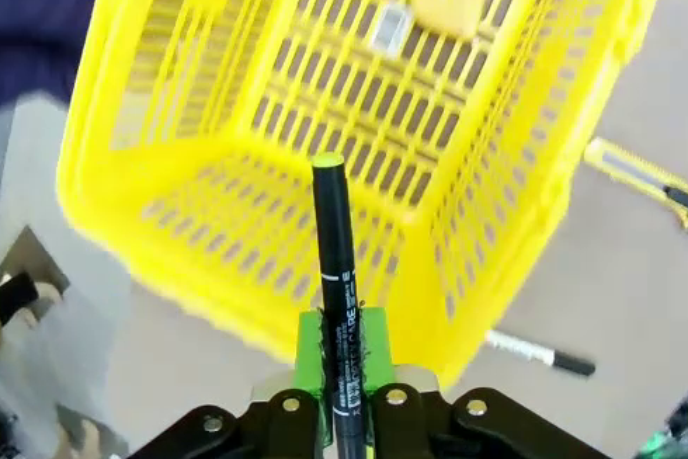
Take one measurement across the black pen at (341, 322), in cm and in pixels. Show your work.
Physical size ≈ 1.0 cm
Edges: (322, 324), (360, 321)
Apparent size = sqrt((360 - 322)^2 + (324 - 321)^2) = 38 px
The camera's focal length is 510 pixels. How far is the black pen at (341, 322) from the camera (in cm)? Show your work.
Distance = focal length * physical size / apparent size = 510 * 1.0 / 38 = 13.4 cm
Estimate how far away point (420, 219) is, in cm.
41.8
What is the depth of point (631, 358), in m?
0.41
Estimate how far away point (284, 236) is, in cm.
34.8
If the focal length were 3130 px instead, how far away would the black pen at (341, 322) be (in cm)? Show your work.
Distance = focal length * physical size / apparent size = 3130 * 1.0 / 38 = 82.4 cm
